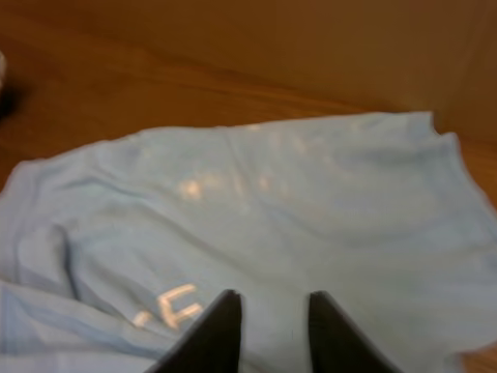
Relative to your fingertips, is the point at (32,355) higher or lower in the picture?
lower

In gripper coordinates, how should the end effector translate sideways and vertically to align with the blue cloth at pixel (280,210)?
4 millimetres to the right, then 40 millimetres down

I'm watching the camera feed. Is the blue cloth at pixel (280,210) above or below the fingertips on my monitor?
above

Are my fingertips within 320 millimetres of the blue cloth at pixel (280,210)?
yes

